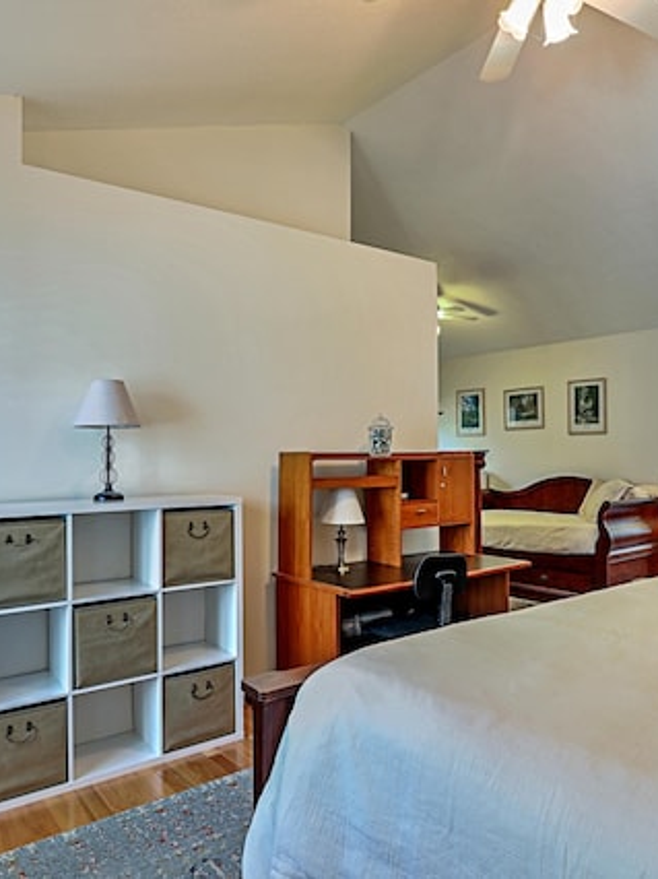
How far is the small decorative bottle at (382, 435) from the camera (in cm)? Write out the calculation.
Edge pixels: (380, 415), (380, 456)
True span ≈ 21.6 cm
Span in the image = 456 − 415 = 41 px
Focal length ≈ 700 px
Depth = focal length × true span / span in the image = 700 × 21.6 / 41 = 368.8 cm
